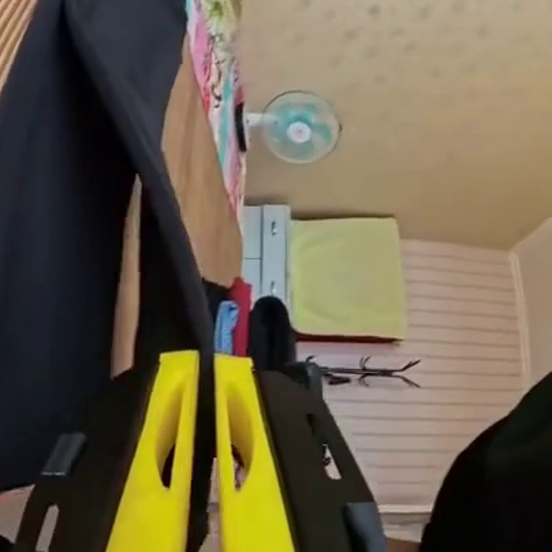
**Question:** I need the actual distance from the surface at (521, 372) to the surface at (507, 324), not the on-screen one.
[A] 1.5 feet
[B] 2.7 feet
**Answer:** [A] 1.5 feet

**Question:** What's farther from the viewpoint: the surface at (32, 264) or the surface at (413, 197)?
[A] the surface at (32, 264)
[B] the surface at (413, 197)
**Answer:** [B] the surface at (413, 197)

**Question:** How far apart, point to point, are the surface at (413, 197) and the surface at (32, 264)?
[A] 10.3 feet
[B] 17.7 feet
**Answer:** [A] 10.3 feet

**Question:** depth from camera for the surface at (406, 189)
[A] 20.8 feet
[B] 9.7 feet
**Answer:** [B] 9.7 feet

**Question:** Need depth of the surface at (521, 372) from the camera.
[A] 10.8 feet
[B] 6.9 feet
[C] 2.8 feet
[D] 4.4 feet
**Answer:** [A] 10.8 feet

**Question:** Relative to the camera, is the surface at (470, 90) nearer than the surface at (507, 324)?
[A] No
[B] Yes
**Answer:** [B] Yes

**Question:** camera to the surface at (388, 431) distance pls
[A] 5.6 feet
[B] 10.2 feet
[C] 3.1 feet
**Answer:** [B] 10.2 feet

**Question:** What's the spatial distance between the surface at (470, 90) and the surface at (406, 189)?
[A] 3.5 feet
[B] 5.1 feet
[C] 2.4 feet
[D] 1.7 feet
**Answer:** [A] 3.5 feet

